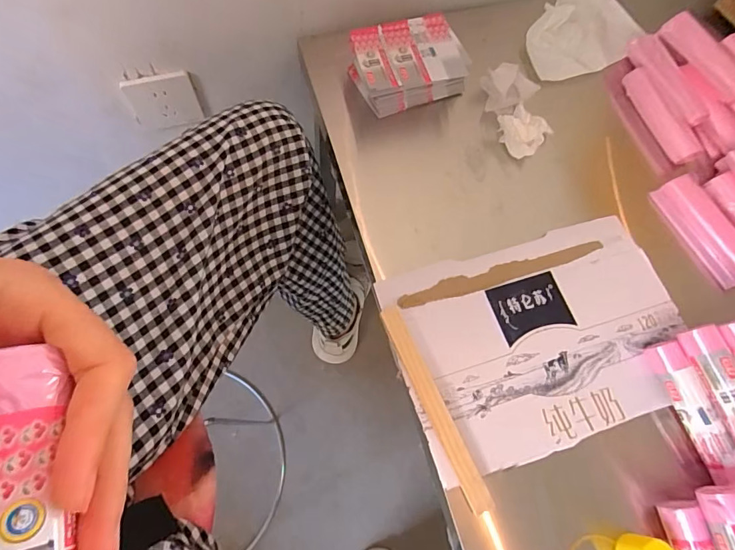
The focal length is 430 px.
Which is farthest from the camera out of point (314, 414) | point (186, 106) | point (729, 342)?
point (314, 414)

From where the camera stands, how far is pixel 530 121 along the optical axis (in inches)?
18.58

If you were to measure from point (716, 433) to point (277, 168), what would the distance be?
45.1 cm

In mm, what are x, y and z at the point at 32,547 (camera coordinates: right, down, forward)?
(-94, 76, 118)

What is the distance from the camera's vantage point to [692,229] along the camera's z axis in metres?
0.46

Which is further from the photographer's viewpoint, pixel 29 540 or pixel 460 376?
pixel 460 376

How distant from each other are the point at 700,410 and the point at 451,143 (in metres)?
0.34

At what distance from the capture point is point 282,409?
818 mm

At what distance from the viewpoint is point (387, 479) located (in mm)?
786

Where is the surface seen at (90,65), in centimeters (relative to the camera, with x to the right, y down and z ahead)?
(-32.7, -24.8, 47.3)

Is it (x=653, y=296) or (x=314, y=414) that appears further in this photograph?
(x=314, y=414)

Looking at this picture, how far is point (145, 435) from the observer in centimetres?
32.7

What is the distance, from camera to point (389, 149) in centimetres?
51.4

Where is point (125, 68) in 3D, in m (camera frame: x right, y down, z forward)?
(-0.294, -0.252, 0.489)

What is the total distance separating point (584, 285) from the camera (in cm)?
43.2

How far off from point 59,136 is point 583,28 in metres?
0.69

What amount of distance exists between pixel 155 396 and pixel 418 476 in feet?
1.89

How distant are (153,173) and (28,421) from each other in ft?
0.95

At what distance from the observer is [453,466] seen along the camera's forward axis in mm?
358

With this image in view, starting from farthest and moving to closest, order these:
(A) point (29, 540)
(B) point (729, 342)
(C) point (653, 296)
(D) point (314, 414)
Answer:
(D) point (314, 414)
(C) point (653, 296)
(B) point (729, 342)
(A) point (29, 540)

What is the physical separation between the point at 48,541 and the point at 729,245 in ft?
1.91

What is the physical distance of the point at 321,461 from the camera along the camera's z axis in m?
0.80
